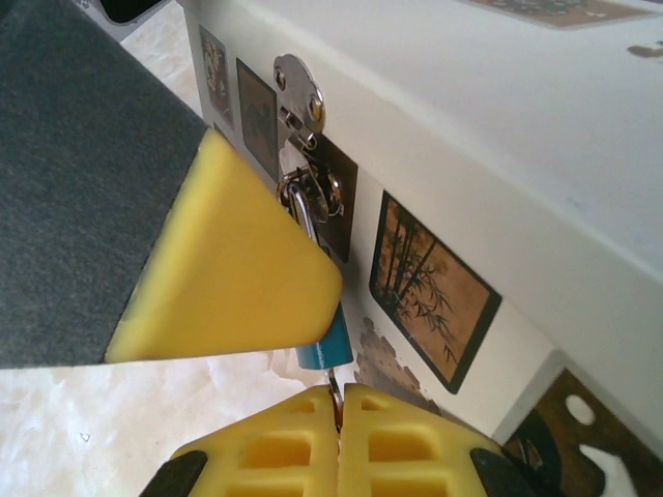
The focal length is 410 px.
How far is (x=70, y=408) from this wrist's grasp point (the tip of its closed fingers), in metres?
0.210

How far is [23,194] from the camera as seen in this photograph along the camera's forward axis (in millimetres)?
52

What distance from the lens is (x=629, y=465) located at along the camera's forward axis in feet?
0.141

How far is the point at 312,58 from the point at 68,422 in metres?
0.245

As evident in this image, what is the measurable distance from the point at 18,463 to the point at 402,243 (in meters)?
0.265

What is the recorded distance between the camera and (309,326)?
7.6 cm

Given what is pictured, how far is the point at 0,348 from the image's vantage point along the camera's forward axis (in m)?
0.050

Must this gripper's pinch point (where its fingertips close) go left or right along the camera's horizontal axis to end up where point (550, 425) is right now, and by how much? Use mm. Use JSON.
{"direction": "right", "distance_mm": 27}

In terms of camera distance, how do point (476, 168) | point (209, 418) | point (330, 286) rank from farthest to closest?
1. point (209, 418)
2. point (330, 286)
3. point (476, 168)

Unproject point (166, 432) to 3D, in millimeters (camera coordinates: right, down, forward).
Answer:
(-83, 90, 204)

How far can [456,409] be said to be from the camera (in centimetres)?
7.1

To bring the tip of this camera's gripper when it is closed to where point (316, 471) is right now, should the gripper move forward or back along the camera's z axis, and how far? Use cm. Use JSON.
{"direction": "back", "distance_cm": 3.5}

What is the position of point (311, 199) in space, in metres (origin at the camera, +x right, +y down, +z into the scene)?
(-0.005, -0.012, 0.092)

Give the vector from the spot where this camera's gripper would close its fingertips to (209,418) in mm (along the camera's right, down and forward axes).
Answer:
(-61, 47, 107)

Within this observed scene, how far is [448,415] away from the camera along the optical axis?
0.243 ft

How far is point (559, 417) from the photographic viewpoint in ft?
0.160

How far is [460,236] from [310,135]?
4.4 centimetres

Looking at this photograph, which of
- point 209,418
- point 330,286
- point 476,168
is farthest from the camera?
point 209,418

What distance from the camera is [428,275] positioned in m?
0.065

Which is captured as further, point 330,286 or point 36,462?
point 36,462

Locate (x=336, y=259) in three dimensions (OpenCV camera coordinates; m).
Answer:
(0.001, 0.002, 0.100)

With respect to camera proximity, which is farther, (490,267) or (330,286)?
(330,286)

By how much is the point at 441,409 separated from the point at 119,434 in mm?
200

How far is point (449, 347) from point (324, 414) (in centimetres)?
2.7

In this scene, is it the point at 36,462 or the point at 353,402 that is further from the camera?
the point at 36,462

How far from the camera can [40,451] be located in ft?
0.723

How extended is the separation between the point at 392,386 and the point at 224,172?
0.061 m
